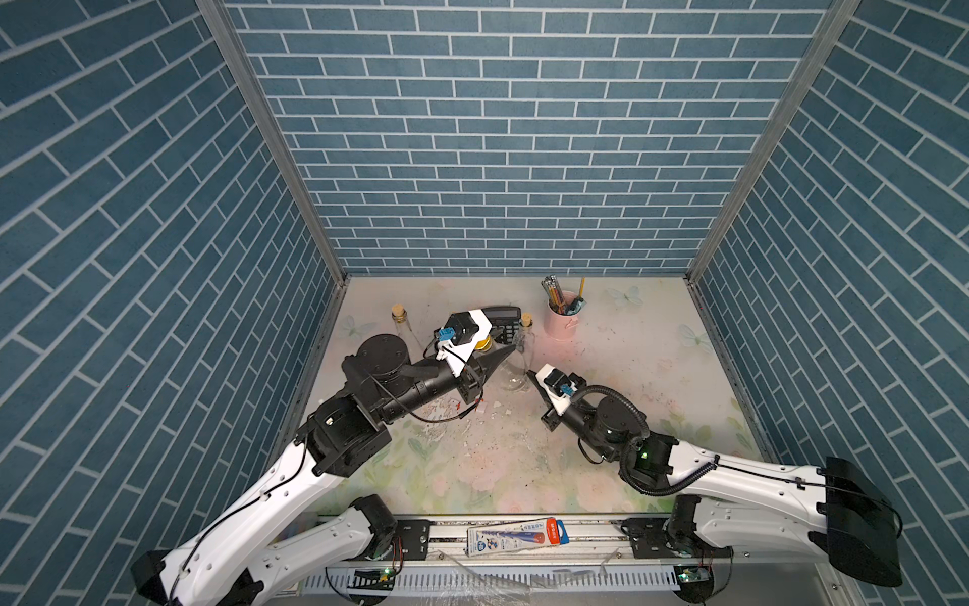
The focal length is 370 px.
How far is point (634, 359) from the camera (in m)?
1.036
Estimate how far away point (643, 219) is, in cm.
111.0
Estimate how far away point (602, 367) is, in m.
1.016
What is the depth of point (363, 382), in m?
0.398
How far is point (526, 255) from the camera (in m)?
1.209
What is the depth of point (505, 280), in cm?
127.8
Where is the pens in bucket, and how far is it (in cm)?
(550, 284), 97.0 cm
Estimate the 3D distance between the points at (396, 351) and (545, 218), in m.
0.792
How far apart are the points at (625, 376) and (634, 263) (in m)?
0.430
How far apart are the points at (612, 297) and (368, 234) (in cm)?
78.9
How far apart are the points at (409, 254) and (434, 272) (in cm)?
11.4
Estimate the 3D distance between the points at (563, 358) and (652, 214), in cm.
50.0
